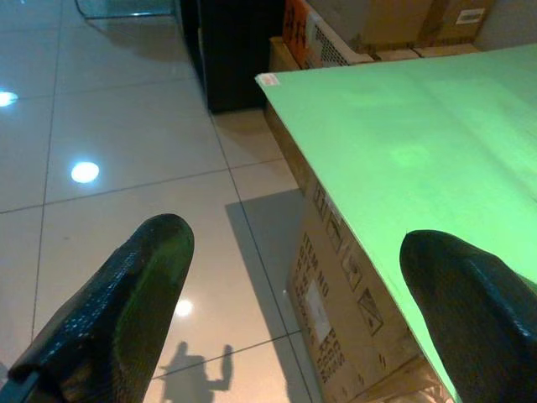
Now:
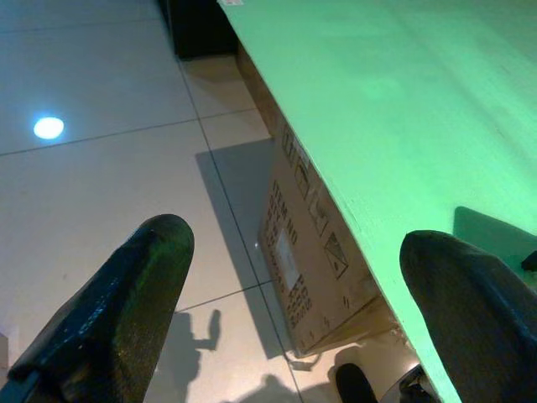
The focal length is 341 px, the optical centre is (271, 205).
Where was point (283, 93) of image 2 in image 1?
[320, 160]
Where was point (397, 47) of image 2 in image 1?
[423, 114]
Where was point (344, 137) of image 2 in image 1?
[379, 201]
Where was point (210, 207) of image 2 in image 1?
[239, 255]
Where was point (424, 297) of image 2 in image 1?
on the gripper
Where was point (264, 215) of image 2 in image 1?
[293, 265]
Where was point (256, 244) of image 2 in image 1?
[284, 292]
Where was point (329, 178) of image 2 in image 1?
[367, 242]
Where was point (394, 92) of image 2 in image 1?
[424, 158]
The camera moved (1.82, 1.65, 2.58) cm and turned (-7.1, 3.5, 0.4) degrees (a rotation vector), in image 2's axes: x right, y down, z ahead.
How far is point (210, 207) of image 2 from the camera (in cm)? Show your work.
Same point in image 1: (239, 255)
Lens distortion: small
Corrected for the turn = (239, 255) rotated by (7.1, -3.5, -0.4) degrees = (218, 213)
Parallax in x = 218 − 210 = 8 px, too small to triangulate
Depth by eye ≈ 87.9 cm
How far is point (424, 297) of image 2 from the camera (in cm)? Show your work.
Same point in image 1: it moves with the camera, so can't triangulate
Depth by eye ≈ 9.1 cm
